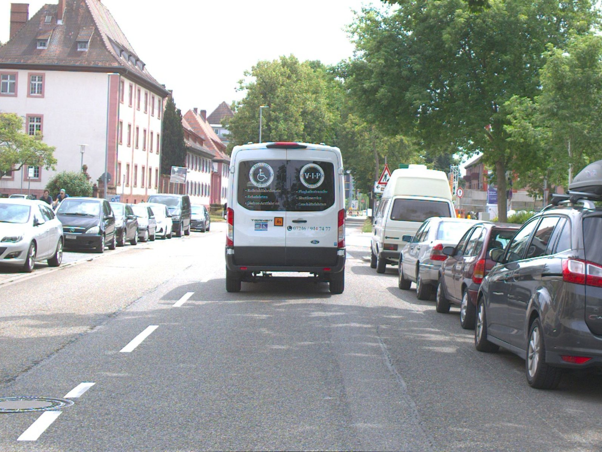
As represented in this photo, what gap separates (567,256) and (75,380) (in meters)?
4.45

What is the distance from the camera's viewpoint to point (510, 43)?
42.2 metres

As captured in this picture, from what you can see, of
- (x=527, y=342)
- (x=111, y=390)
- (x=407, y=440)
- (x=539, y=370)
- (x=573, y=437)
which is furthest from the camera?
(x=527, y=342)

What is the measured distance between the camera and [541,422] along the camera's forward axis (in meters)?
9.52

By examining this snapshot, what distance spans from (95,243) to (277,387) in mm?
26777

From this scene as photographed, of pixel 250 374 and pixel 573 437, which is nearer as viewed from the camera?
pixel 573 437

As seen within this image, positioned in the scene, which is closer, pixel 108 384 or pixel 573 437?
pixel 573 437

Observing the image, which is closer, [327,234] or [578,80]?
[327,234]

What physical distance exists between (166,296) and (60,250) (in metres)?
8.05

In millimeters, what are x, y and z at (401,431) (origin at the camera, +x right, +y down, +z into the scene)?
(679, 1376, 8727)

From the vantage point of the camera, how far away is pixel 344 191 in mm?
20457

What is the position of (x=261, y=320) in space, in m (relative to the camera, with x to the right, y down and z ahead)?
(-0.51, 1.22, 16.79)

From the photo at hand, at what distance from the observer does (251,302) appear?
768 inches

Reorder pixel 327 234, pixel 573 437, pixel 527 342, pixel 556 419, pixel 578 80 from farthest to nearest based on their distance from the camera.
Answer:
pixel 578 80 → pixel 327 234 → pixel 527 342 → pixel 556 419 → pixel 573 437

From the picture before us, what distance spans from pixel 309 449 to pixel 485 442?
1.34 meters

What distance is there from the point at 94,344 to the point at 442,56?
30.9m

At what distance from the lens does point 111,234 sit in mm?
37234

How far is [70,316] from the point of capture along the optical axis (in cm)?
1701

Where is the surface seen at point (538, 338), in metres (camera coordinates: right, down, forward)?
(2.15, 1.01, 11.67)

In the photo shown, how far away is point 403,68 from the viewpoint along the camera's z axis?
4250 cm

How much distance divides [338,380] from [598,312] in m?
2.28

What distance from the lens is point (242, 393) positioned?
34.0ft

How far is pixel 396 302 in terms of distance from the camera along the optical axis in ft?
66.5
